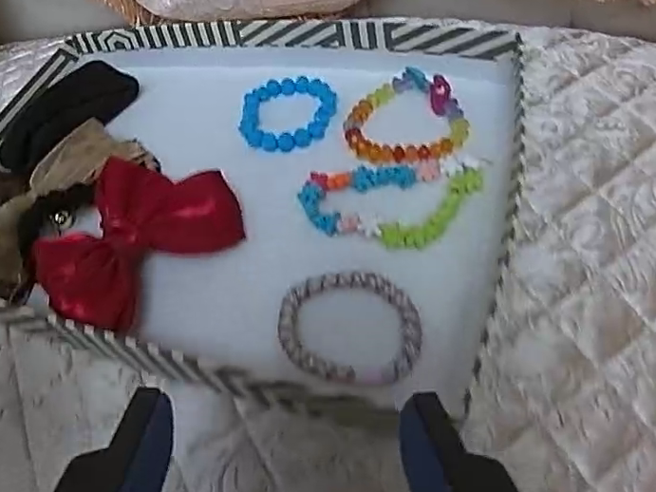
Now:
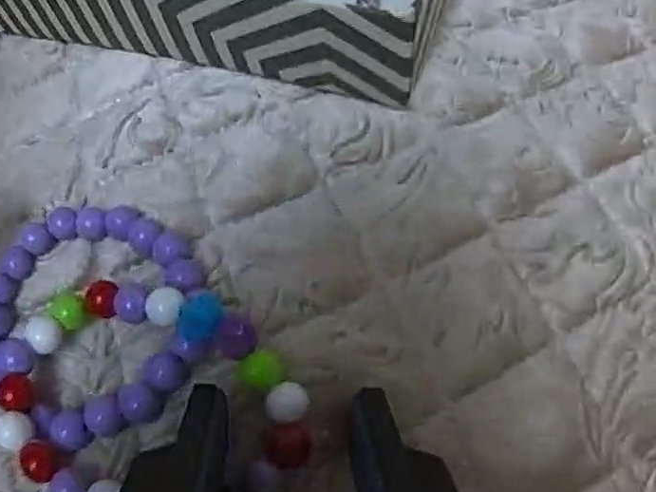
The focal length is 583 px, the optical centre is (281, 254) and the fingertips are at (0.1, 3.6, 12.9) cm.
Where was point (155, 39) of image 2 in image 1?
[228, 388]
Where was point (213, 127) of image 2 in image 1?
[301, 475]
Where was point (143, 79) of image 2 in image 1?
[228, 423]
